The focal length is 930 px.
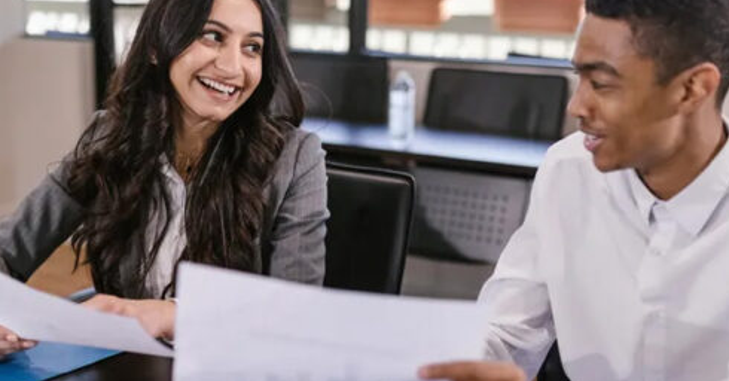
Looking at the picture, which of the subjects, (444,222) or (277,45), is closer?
(277,45)

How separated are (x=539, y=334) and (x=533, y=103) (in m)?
2.14

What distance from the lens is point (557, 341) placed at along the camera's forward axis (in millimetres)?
1259

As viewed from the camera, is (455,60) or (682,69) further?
(455,60)

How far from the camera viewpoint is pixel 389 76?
3712 millimetres

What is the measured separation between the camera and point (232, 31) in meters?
1.52

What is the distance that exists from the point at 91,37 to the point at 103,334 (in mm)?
3531

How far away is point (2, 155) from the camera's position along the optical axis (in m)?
4.36

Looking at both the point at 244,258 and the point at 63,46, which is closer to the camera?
the point at 244,258

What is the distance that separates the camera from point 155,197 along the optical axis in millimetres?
1539

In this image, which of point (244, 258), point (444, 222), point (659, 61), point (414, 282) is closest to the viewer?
point (659, 61)

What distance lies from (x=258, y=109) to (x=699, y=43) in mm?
800

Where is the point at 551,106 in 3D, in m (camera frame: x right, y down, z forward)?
(0.65, -0.29, 3.28)

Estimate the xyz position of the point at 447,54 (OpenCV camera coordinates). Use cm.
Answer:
(34, -57, 388)

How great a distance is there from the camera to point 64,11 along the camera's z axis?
4443 millimetres

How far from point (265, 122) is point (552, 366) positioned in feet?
2.06

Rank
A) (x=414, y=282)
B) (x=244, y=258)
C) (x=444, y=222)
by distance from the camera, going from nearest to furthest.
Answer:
(x=244, y=258)
(x=444, y=222)
(x=414, y=282)

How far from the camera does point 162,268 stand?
153 centimetres

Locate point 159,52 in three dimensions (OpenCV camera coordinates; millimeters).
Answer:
(-341, -229, 1544)

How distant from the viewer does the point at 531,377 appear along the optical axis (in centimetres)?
115

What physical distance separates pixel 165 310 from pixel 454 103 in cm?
237

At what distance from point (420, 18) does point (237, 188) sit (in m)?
2.88

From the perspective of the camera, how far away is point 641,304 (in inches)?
45.1
